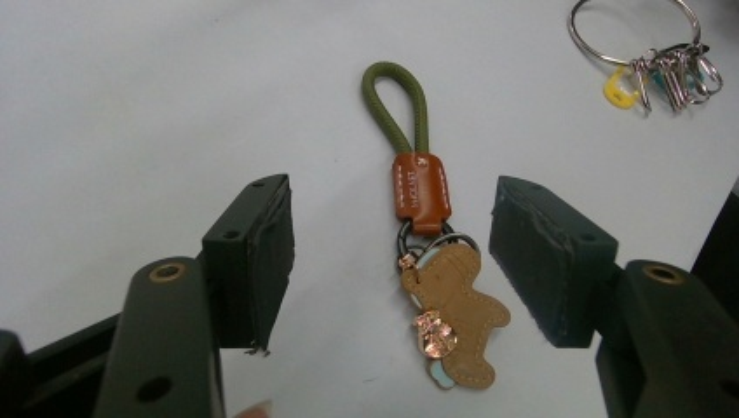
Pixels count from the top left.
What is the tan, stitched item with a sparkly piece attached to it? It is a bear-shaped keychain charm.
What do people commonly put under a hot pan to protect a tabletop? A trivet
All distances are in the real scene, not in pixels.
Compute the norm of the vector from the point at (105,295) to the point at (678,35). About 42.7 centimetres
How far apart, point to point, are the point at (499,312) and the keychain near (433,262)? About 3.4 centimetres
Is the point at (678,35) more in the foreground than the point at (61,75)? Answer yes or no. No
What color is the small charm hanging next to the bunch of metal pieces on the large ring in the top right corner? Yellow
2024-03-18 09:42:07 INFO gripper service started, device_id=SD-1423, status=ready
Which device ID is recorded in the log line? The recorded device ID is SD-1423.
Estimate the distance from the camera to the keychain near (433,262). About 15.6 centimetres
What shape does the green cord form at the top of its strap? The green cord forms a narrow teardrop-shaped loop.
